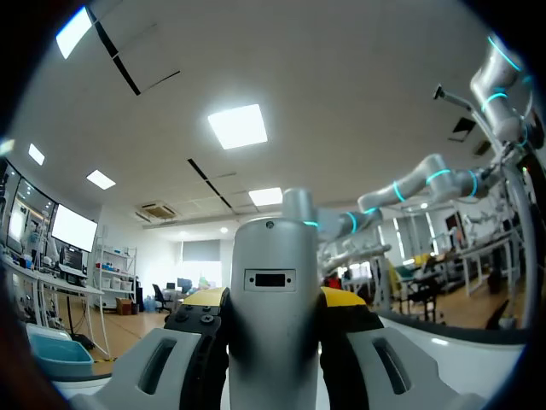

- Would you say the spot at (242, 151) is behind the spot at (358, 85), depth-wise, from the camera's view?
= Yep.
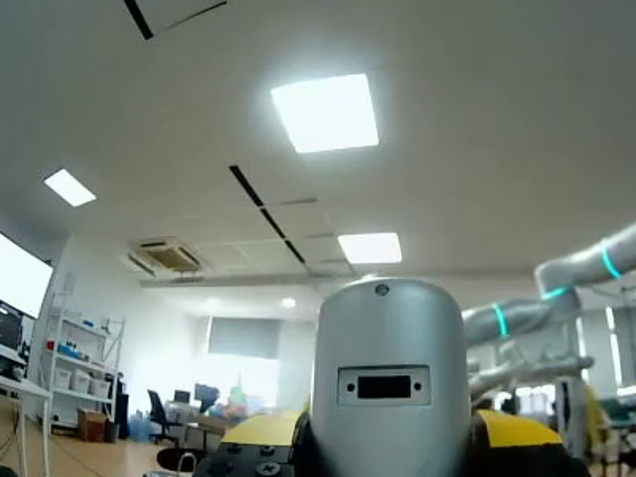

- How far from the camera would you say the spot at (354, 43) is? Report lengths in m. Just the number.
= 1.63
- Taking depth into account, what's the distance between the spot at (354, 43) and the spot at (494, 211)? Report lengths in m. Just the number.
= 1.97
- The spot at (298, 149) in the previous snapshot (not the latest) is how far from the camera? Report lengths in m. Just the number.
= 2.42
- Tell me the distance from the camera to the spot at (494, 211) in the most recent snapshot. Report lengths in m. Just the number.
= 2.72
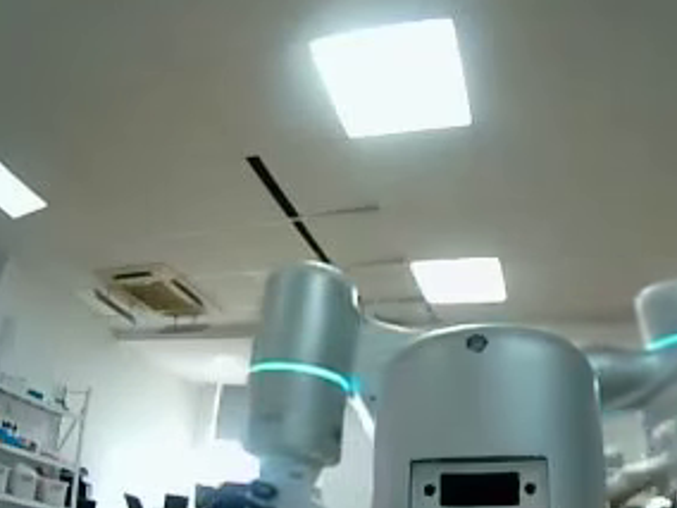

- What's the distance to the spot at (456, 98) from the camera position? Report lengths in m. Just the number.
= 2.07
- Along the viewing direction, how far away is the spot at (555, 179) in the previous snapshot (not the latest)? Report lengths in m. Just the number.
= 2.20
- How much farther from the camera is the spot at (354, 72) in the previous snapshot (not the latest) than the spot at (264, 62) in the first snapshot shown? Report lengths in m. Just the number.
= 0.55
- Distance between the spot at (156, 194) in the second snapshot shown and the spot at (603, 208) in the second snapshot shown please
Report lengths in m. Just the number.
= 4.27
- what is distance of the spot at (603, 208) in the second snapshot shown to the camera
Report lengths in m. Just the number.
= 2.31
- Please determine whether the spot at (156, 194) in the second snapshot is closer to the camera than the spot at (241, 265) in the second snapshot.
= Yep.
